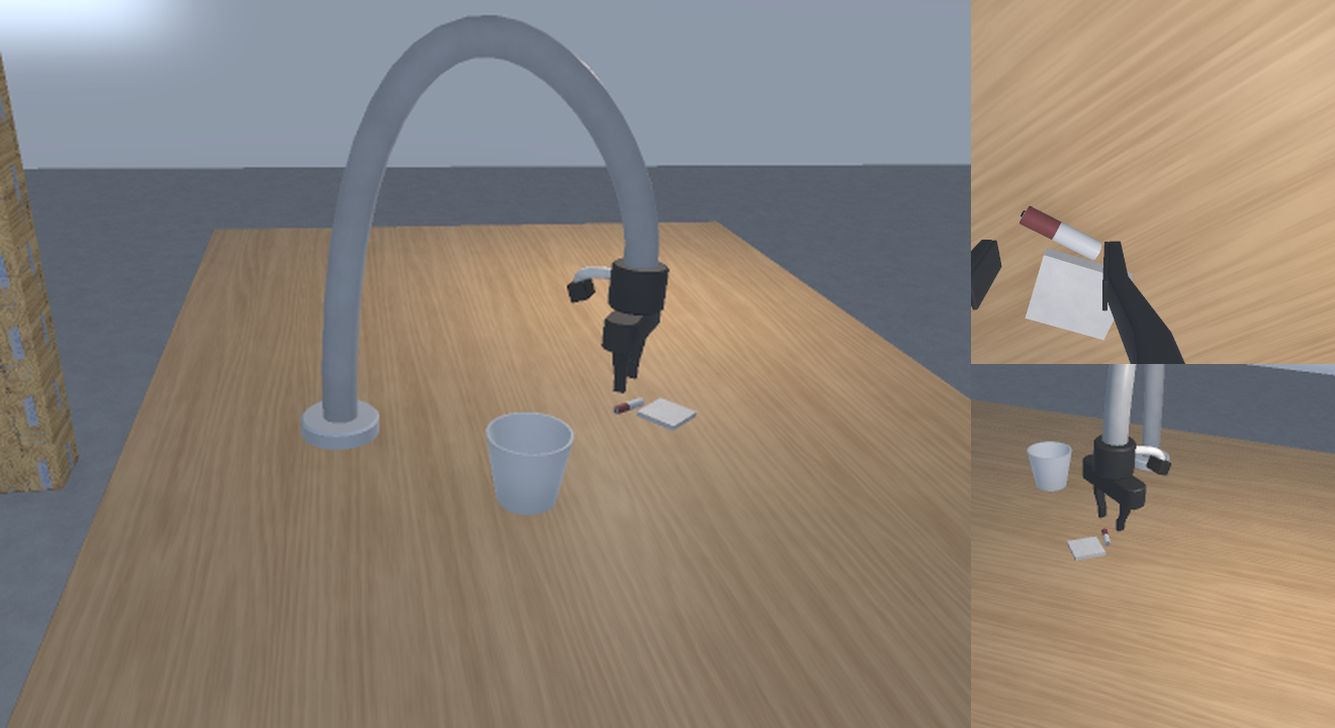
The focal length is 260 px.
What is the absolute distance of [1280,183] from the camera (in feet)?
0.453

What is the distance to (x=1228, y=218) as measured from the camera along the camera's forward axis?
143mm

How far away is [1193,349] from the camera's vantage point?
0.595 feet

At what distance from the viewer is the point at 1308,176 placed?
0.453 ft

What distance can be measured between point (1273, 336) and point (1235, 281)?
55mm

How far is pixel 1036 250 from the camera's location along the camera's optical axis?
0.139 metres

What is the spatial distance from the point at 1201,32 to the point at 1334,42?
0.053 metres

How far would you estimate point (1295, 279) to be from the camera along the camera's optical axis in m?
0.164

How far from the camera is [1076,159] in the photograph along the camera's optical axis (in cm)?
12.2

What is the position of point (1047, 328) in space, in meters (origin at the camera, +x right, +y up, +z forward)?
(-0.072, -0.099, 0.164)

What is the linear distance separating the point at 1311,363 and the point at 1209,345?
0.072m

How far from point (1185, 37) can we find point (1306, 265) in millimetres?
138

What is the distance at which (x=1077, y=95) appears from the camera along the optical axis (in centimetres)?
11.1

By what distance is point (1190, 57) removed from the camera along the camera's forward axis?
11.1cm

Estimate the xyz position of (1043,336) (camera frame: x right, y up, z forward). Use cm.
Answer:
(-7.6, -10.6, 16.6)

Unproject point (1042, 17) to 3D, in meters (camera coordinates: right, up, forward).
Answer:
(-0.045, 0.066, 0.098)
